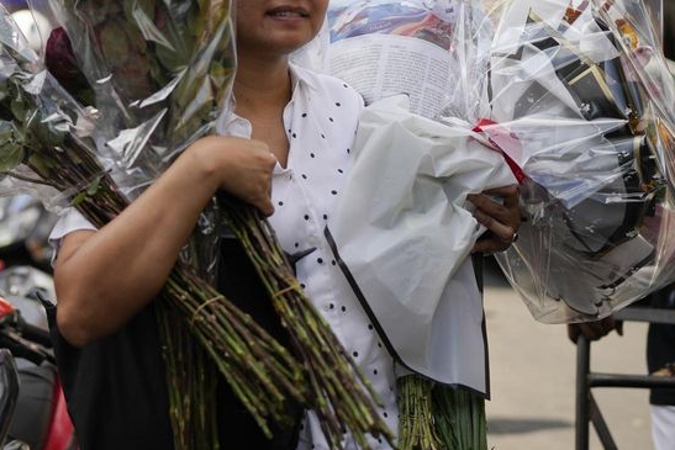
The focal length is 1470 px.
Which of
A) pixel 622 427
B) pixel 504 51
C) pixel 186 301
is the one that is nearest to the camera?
pixel 186 301

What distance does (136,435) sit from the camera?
2.45 metres

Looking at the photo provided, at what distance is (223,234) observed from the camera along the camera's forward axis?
8.16 feet

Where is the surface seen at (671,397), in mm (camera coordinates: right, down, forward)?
(943, 487, 4193)

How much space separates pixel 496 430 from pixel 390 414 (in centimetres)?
536

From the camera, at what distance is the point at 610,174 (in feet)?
8.88

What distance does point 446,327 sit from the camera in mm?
2600

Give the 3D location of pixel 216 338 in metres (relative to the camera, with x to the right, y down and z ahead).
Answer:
(-0.20, 0.19, 2.41)

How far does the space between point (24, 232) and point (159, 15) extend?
590 cm

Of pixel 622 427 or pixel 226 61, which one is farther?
pixel 622 427

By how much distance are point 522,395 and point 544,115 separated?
625 centimetres

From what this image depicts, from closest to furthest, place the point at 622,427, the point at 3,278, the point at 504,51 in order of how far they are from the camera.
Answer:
1. the point at 504,51
2. the point at 3,278
3. the point at 622,427

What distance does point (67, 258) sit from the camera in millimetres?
2427

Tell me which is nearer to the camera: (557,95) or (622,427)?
(557,95)

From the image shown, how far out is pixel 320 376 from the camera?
2.45m

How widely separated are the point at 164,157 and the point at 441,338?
0.59m

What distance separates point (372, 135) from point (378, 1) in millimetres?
450

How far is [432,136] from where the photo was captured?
253cm

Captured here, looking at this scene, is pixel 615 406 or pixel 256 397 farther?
pixel 615 406

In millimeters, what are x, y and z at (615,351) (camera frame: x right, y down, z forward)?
(1931, 883, 10323)

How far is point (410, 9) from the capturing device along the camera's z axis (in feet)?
9.28

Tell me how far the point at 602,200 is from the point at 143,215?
0.89 metres

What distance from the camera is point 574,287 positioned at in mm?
2955
